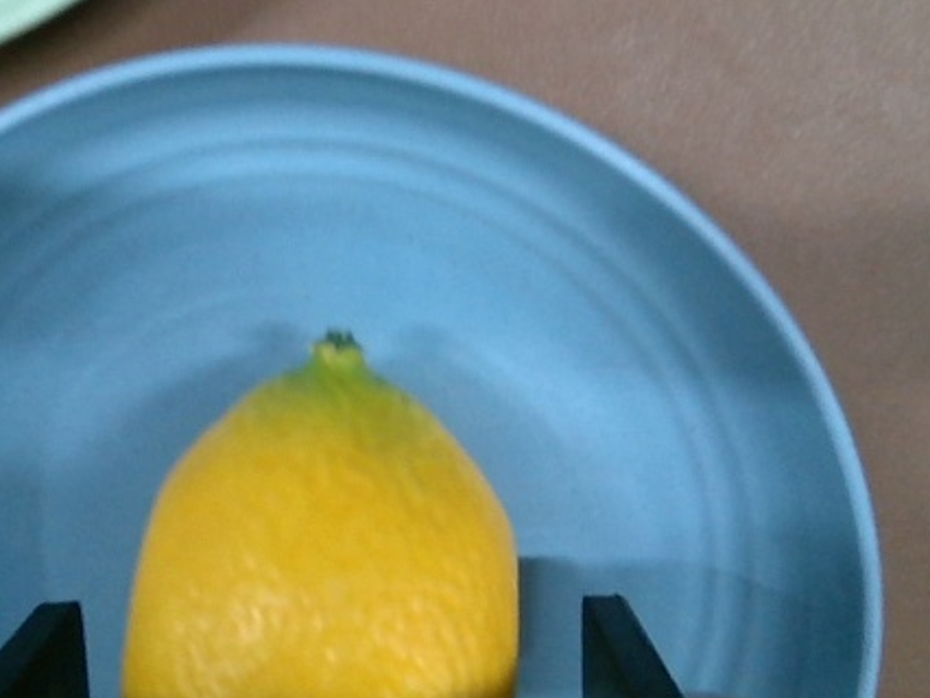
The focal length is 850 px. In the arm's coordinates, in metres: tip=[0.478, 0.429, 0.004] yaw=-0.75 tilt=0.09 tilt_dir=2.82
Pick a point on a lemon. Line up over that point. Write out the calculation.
Lemon: pixel (322, 648)
Where the gripper would land: (336, 609)
Offset right in the picture: about 0.006 m
Offset up in the picture: about 0.022 m, after correcting for the viewing angle (in raw pixels, the point is below the landing spot)
Picture right, in the arm's axes = (cos(yaw), sin(yaw)) = (cos(-0.75), sin(-0.75)) = (0.732, -0.682)
Picture up, in the arm's axes = (-sin(yaw), cos(yaw)) = (0.682, 0.732)
Move = offset right * picture right + offset up * picture up = 0.006 * (0.732, -0.682) + 0.022 * (0.682, 0.732) = (0.019, 0.012) m
Target = tip + move = (0.478, 0.429) + (0.019, 0.012) = (0.497, 0.441) m
Distance to move = sqrt(0.019^2 + 0.012^2) = 0.022 m
Lined up before the move (within 0.02 m)? 0.022 >= 0.02, so no
